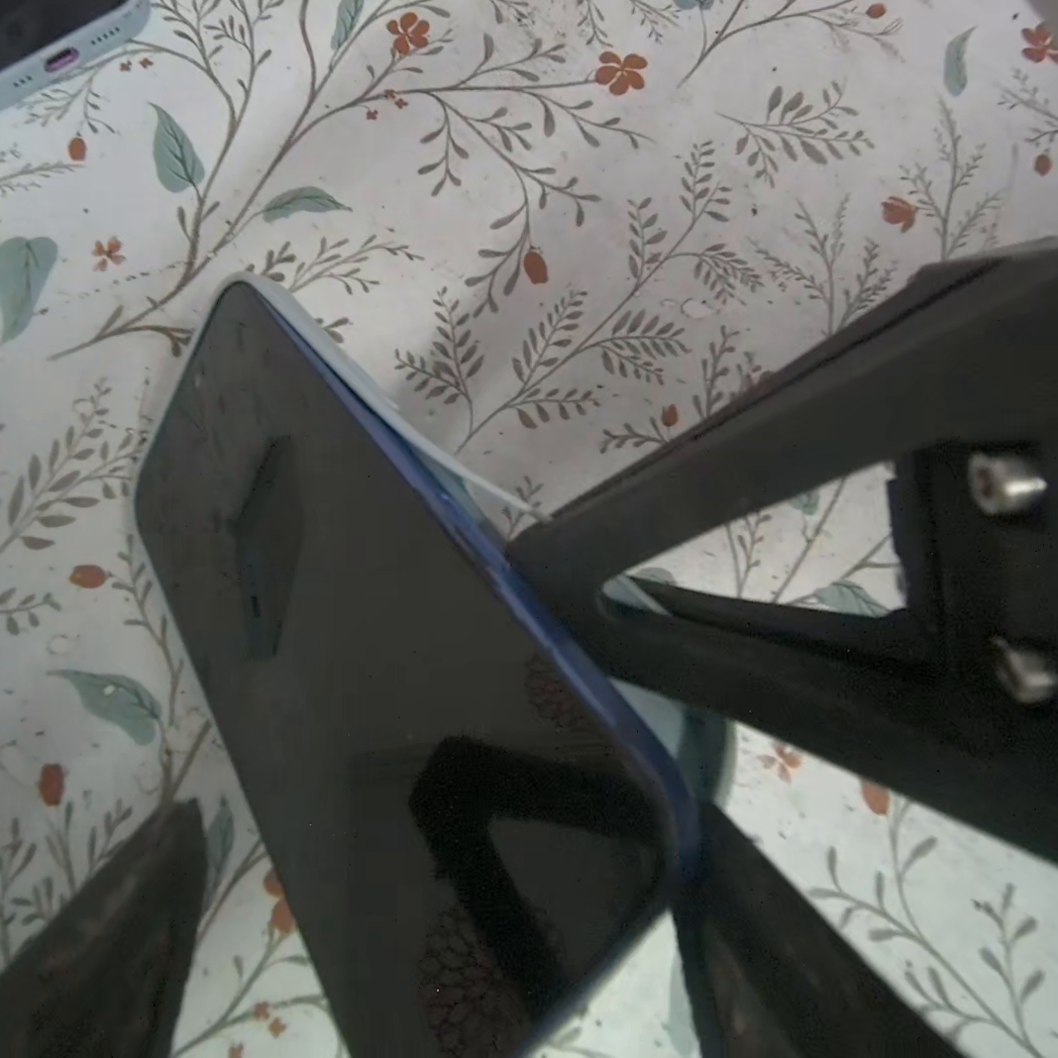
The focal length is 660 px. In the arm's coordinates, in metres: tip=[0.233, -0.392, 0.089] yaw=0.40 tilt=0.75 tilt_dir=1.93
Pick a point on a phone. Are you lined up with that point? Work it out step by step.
Phone: at (476, 812)
Going straight down, the gripper lands at: (428, 827)
Offset right in the picture ≈ 0.007 m
Offset up in the picture ≈ 0.003 m
Picture right, in the arm's axes = (cos(yaw), sin(yaw)) = (cos(0.40), sin(0.40)) = (0.921, 0.389)
Picture up, in the arm's axes = (-sin(yaw), cos(yaw)) = (-0.389, 0.921)
Move = offset right * picture right + offset up * picture up = 0.007 * (0.921, 0.389) + 0.003 * (-0.389, 0.921) = (0.005, 0.005) m
New position = tip + move = (0.233, -0.392) + (0.005, 0.005) = (0.238, -0.387) m
Distance to move = sqrt(0.005^2 + 0.005^2) = 0.007 m
Lined up (within 0.02 m)? 0.007 < 0.02, so yes
